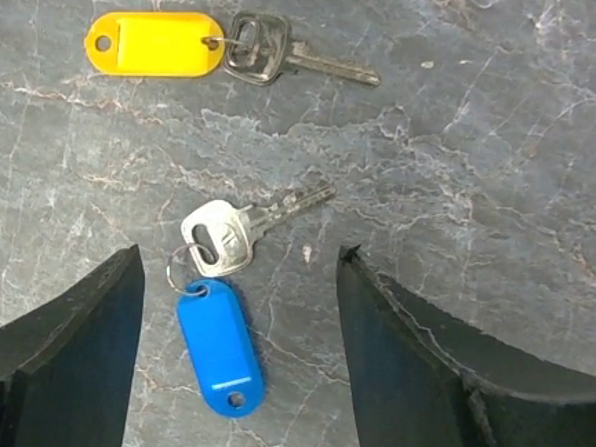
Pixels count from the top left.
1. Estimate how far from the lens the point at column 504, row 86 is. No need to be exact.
0.20 m
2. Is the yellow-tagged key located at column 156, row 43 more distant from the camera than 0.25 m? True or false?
false
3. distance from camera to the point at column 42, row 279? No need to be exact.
0.21 m
